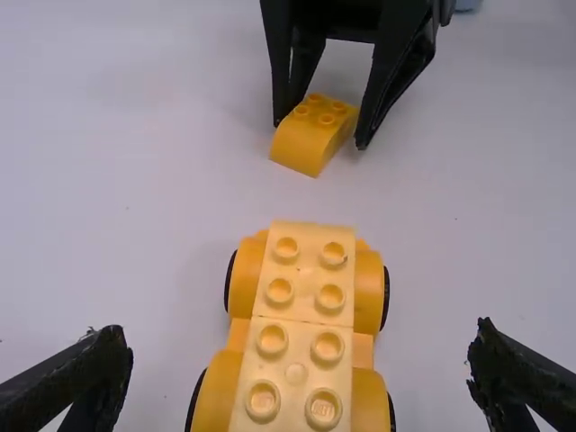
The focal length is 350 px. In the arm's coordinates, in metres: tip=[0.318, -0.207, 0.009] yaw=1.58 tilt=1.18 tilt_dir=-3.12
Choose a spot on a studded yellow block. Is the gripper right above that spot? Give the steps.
Studded yellow block: at (309, 137)
Spot straight below the gripper: (298, 357)
Gap right in the image ≈ 0.006 m
Gap up in the image ≈ 0.127 m
Image right, in the arm's axes = (cos(yaw), sin(yaw)) = (cos(1.58), sin(1.58)) = (-0.009, 1.000)
Image up, in the arm's axes = (-sin(yaw), cos(yaw)) = (-1.000, -0.009)
Move = gap right × image right + gap up × image up = 0.006 × (-0.009, 1.000) + 0.127 × (-1.000, -0.009) = (-0.127, 0.005) m
Goal = tip + move = (0.318, -0.207) + (-0.127, 0.005) = (0.191, -0.202) m
Length of the move = √((-0.127)² + 0.005²) = 0.127 m
Lined up (within 0.02 m)? 0.127 ≥ 0.02, so no
